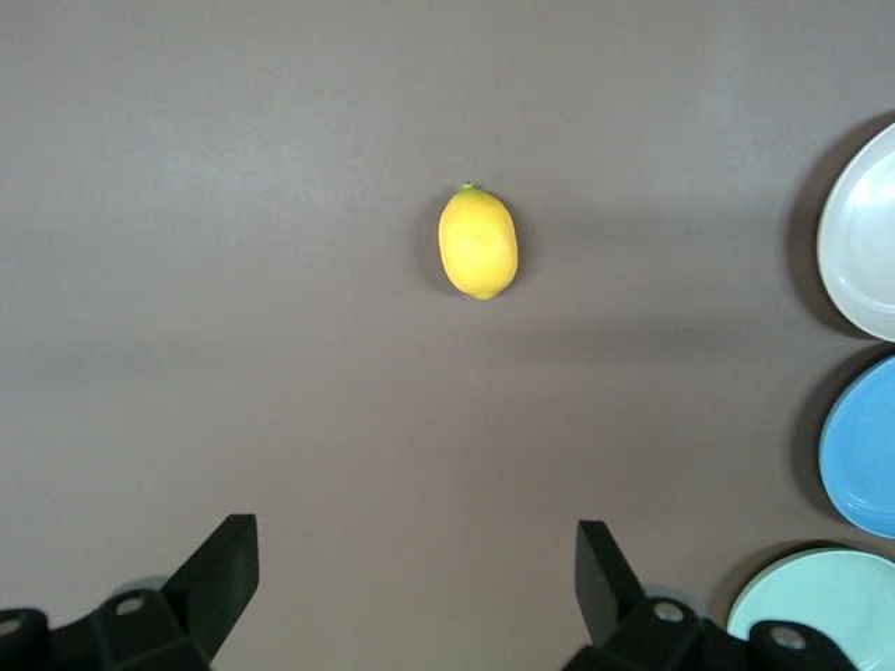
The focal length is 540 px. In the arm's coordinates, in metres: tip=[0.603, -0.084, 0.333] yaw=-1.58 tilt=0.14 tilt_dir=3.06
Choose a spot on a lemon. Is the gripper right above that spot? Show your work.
Lemon: pixel (477, 234)
Where the gripper would land: (444, 327)
Error right in the image ≈ 0.029 m
Error up in the image ≈ 0.084 m
Image right, in the arm's axes = (cos(yaw), sin(yaw)) = (cos(-1.58), sin(-1.58)) = (-0.009, -1.000)
Image up, in the arm's axes = (-sin(yaw), cos(yaw)) = (1.000, -0.009)
Move = error right · image right + error up · image up = 0.029 · (-0.009, -1.000) + 0.084 · (1.000, -0.009) = (0.084, -0.030) m
Goal = tip + move = (0.603, -0.084) + (0.084, -0.030) = (0.687, -0.114) m
Distance to move = √(0.084² + (-0.030)²) = 0.089 m
Lined up (within 0.02 m)? 0.089 ≥ 0.02, so no
